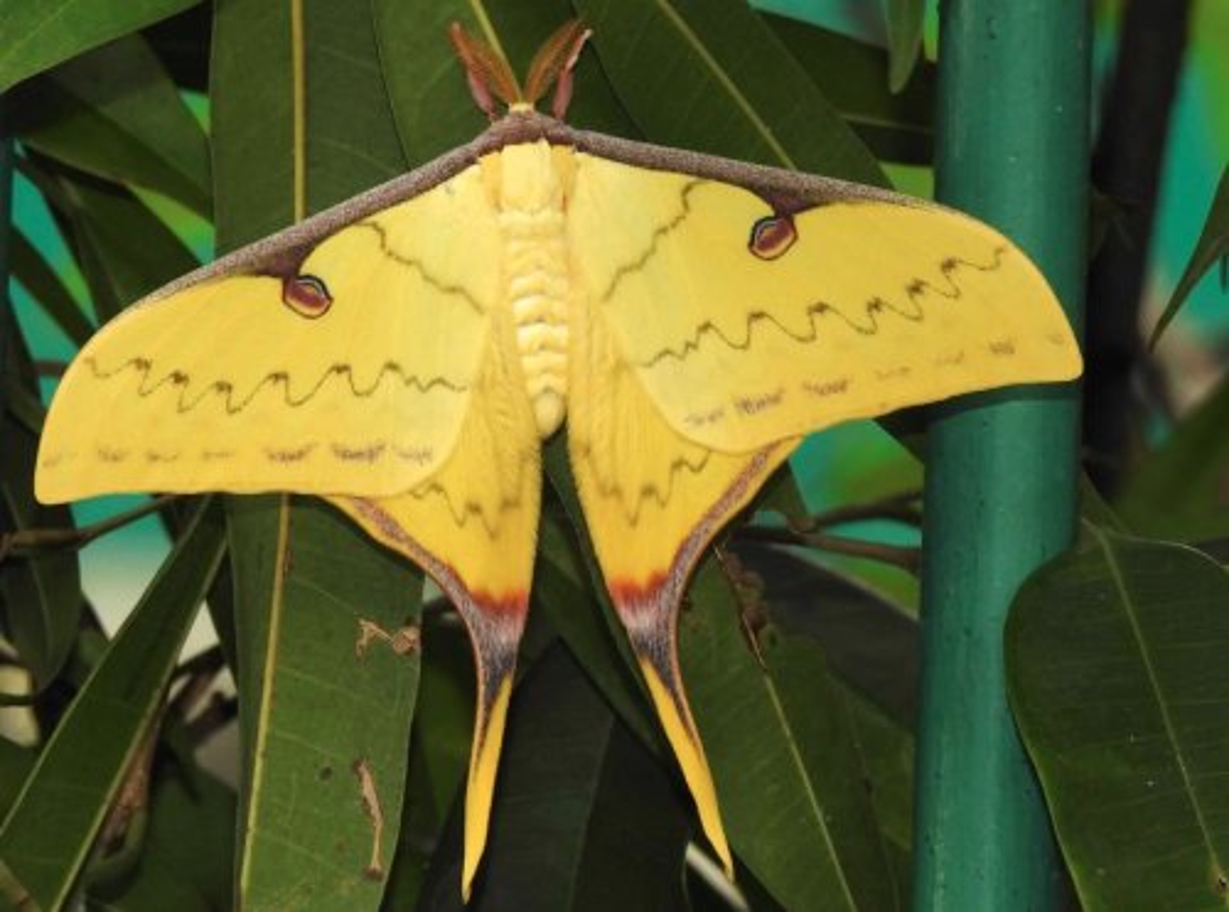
distance the moth located at (554, 340) and the spot at (453, 397)
(Unit: centimetres) Answer: 1.3 cm.
Let me know the depth of the moth located at (554, 340). (Unit: centimetres) Answer: 35.9 cm.
Can you measure the spot at (392, 492) to the spot at (517, 544)? (Unit: centimetres) Answer: 1.7 cm.
Estimate the distance between the camera and the spot at (517, 544). (Unit: centimetres) Answer: 36.5 cm.
How far away from the viewer does the spot at (392, 492) sit? (Unit: centimetres) Answer: 35.6 cm.
For this image, is the spot at (453, 397) less than 60 cm away from the camera? Answer: Yes.
How far is the spot at (77, 6) from me, looking through this camera? (Unit: centimetres) Answer: 35.7 cm.
